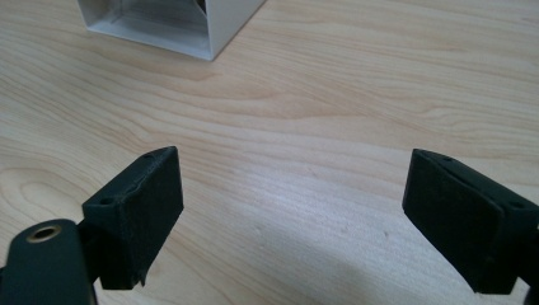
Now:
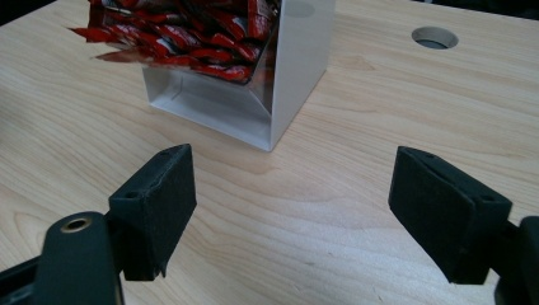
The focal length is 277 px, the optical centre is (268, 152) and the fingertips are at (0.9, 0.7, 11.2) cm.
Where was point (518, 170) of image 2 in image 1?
[459, 61]
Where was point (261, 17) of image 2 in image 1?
out of view
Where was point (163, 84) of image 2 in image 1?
[103, 9]
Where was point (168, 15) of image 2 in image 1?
out of view
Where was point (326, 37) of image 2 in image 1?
out of view
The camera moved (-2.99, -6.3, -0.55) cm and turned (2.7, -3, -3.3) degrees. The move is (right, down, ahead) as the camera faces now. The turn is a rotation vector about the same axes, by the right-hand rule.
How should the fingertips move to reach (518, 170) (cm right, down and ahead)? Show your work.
In image 1: (459, 61)
Lens distortion: small
With the camera's turn undone = (459, 61) rotated by (-2.7, 3, 3.3) degrees = (483, 84)
Shift in y = 84 - 170 = -86 px
Pixels from centre = 84 - 152 = -68 px
Depth = (focal length × move down - pixels from centre × move ahead) / shift = (277 × (-6.3) - (-68) × (-0.55)) / (-86) = (-1745.1 - 37.4) / (-86) = -1782.5 / (-86) = 20.7 cm
Right of the camera = (x - centre x) × depth / focal length = (518 - 268) × 20.7 / 277 = 18.7 cm
Down from the camera = (y - centre y) × depth / focal length = (170 - 152) × 20.7 / 277 = 1.3 cm
Offset = (right, down, depth) - fingertips = (18.7, 1.3, 20.7) - (0.9, 0.7, 11.2) = (17.8, 0.6, 9.5) cm
Between the fingers? no
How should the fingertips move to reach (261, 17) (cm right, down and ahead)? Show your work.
In image 1: out of view, so can't triangulate
Estimated depth ≈ 15.8 cm
Right of the camera = (x - centre x) × depth / focal length = (261 - 268) × 15.8 / 277 = -0.4 cm
Down from the camera = (y - centre y) × depth / focal length = (17 - 152) × 15.8 / 277 = -7.7 cm
Offset = (right, down, depth) - fingertips = (-0.4, -7.7, 15.8) - (0.9, 0.7, 11.2) = (-1.3, -8.4, 4.6) cm
Between the fingers? no
